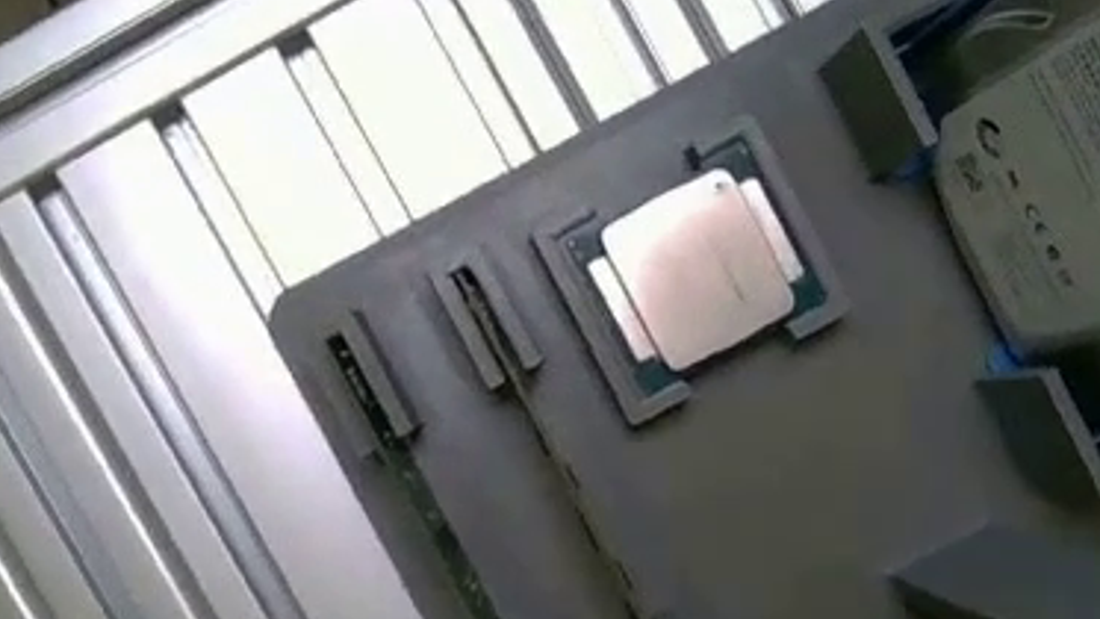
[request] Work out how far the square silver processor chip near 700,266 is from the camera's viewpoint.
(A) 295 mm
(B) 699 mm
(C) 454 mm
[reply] (A)
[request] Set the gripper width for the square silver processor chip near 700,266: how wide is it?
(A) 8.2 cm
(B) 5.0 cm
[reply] (B)
